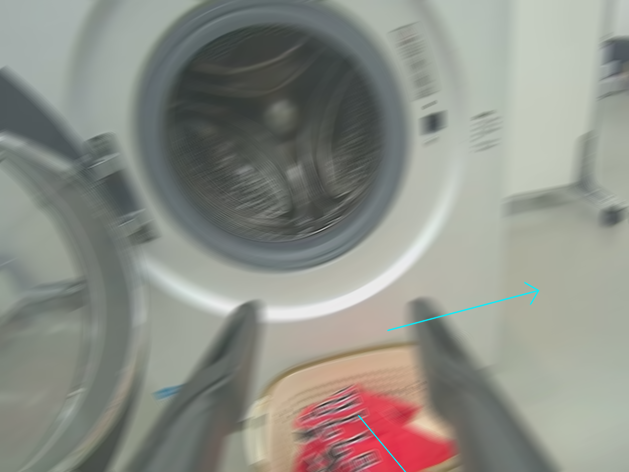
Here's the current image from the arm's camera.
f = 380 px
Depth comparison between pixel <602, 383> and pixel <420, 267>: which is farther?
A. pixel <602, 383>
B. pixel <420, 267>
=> A
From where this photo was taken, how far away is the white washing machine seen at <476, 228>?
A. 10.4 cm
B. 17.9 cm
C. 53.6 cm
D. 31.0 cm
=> C
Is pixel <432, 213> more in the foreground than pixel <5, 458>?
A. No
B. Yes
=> A
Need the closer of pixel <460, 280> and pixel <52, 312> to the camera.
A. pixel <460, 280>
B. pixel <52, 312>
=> B
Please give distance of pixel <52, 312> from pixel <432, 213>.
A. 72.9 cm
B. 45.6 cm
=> B
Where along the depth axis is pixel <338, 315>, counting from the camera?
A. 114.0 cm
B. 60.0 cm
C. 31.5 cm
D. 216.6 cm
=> B
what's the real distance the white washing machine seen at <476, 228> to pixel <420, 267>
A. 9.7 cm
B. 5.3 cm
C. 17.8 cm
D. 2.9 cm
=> A
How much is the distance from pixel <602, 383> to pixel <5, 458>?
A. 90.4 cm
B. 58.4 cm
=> A
